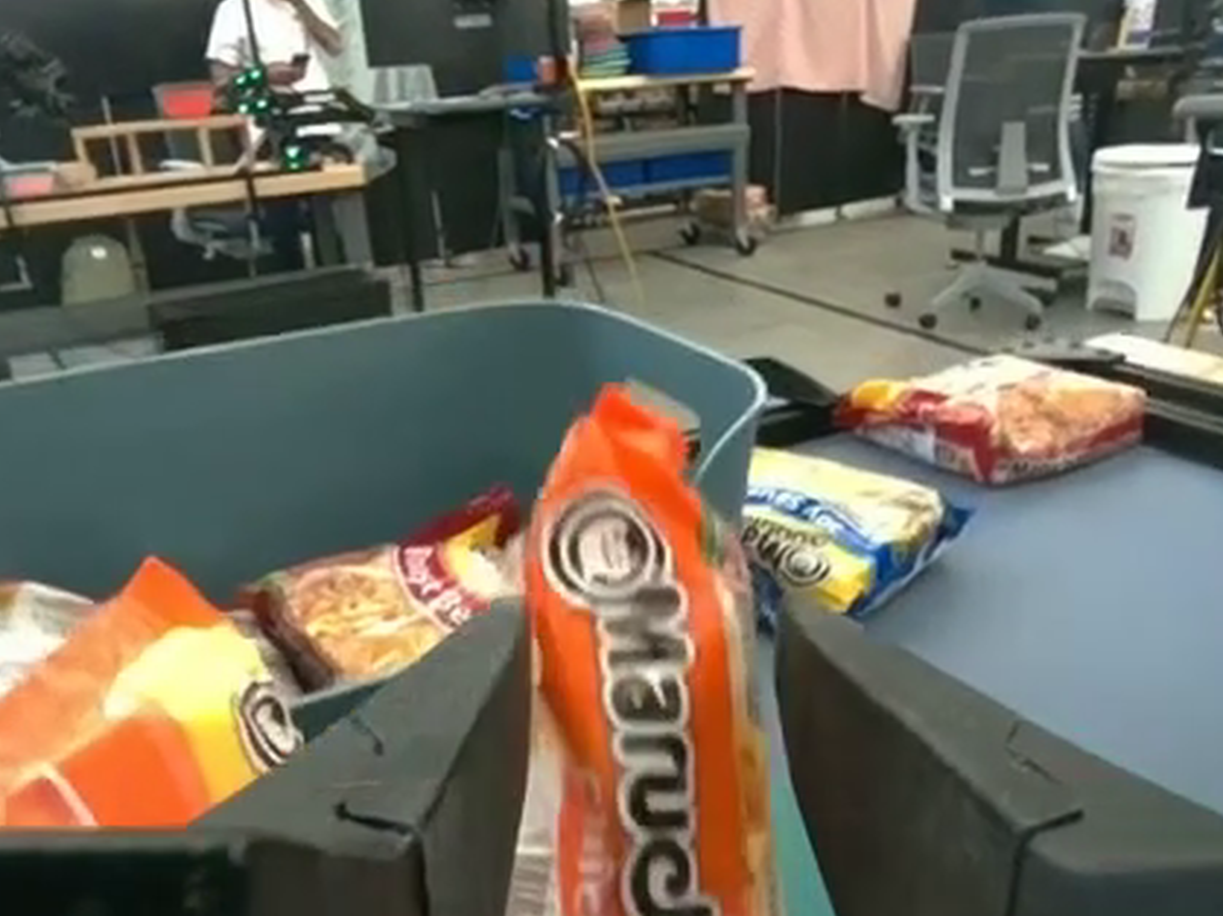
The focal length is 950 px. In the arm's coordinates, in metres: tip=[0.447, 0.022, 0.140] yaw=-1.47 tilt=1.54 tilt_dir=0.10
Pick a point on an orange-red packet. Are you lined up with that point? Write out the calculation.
Orange-red packet: at (666, 891)
Where the gripper would land if lowered straight down: (656, 637)
Offset right in the picture ≈ 0.000 m
Offset up in the picture ≈ -0.019 m
Picture right, in the arm's axes = (cos(yaw), sin(yaw)) = (cos(-1.47), sin(-1.47)) = (0.101, -0.995)
Picture up, in the arm's axes = (-sin(yaw), cos(yaw)) = (0.995, 0.101)
Move = offset right × picture right + offset up × picture up = 0.000 × (0.101, -0.995) + (-0.019) × (0.995, 0.101) = (-0.019, -0.002) m
Target = tip + move = (0.447, 0.022) + (-0.019, -0.002) = (0.428, 0.020) m
Distance to move = √((-0.019)² + (-0.002)²) = 0.019 m
Lined up (within 0.02 m)? 0.019 < 0.02, so yes
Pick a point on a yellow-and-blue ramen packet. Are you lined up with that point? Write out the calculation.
Yellow-and-blue ramen packet: at (847, 526)
Where the gripper would land if lowered straight down: (656, 637)
Offset right in the picture ≈ 0.103 m
Offset up in the picture ≈ 0.256 m
Picture right, in the arm's axes = (cos(yaw), sin(yaw)) = (cos(-1.47), sin(-1.47)) = (0.101, -0.995)
Picture up, in the arm's axes = (-sin(yaw), cos(yaw)) = (0.995, 0.101)
Move = offset right × picture right + offset up × picture up = 0.103 × (0.101, -0.995) + 0.256 × (0.995, 0.101) = (0.265, -0.077) m
Target = tip + move = (0.447, 0.022) + (0.265, -0.077) = (0.712, -0.055) m
Distance to move = √(0.265² + (-0.077)²) = 0.276 m
Lined up (within 0.02 m)? 0.276 ≥ 0.02, so no
